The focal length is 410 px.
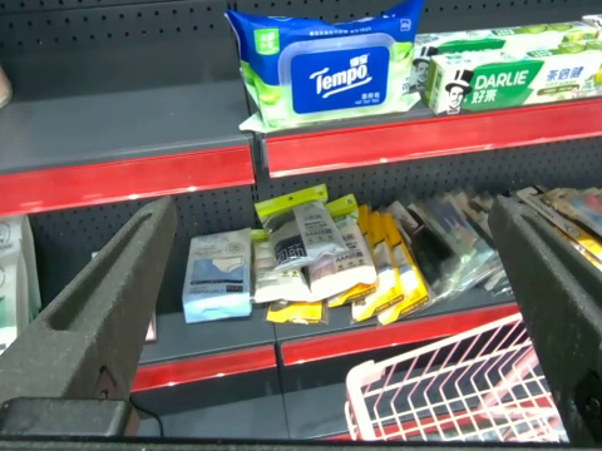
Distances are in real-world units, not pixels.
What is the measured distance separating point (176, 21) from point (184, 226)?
1.303ft

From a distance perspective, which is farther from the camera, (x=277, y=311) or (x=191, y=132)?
(x=277, y=311)

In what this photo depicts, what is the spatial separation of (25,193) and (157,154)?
129mm

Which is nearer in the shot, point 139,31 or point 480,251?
point 139,31

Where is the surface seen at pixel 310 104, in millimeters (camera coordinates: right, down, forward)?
(9, -118, 402)

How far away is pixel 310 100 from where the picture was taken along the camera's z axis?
400mm

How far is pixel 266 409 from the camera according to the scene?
1.014m

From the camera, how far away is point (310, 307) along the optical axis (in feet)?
2.519

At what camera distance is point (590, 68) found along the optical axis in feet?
1.498

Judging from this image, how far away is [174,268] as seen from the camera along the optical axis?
0.825m

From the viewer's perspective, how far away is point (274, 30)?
1.204ft

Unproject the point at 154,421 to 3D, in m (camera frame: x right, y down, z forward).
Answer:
(-0.352, 0.472, 0.993)

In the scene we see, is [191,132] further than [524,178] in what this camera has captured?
No

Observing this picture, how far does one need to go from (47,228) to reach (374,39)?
0.746m

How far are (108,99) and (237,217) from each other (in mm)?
419

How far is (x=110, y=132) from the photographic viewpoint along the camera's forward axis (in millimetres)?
430

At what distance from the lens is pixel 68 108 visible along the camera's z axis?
1.545 ft
